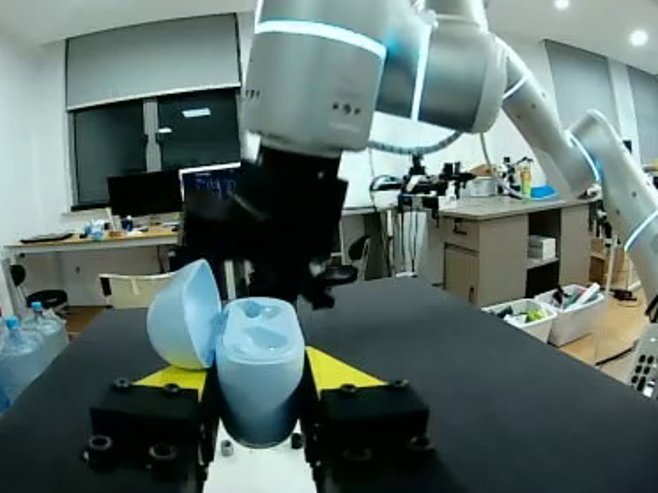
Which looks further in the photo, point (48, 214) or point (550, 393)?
point (48, 214)

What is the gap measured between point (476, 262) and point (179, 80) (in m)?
2.600

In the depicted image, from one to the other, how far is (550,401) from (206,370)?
36.5cm

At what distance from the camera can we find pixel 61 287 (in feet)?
8.273

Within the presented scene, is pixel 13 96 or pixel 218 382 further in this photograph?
pixel 13 96

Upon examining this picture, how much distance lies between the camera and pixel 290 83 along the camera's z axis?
0.212m

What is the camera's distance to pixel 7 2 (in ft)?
4.459

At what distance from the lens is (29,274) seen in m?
2.414

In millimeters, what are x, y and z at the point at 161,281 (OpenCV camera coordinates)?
(-681, 157, 1422)

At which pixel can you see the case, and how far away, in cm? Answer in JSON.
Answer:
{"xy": [260, 370], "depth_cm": 9.8}

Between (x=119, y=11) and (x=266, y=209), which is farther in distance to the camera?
(x=119, y=11)

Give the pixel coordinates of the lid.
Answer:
(188, 313)

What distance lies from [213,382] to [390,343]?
1.401ft

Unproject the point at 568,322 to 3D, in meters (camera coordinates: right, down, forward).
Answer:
(1.239, 0.407, 1.591)

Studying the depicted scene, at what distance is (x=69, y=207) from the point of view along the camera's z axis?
2571 millimetres

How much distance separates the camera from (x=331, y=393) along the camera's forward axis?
9.1cm

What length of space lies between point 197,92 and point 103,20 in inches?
41.14

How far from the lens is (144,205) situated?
247.4 centimetres

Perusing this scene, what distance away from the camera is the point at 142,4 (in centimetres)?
209.3
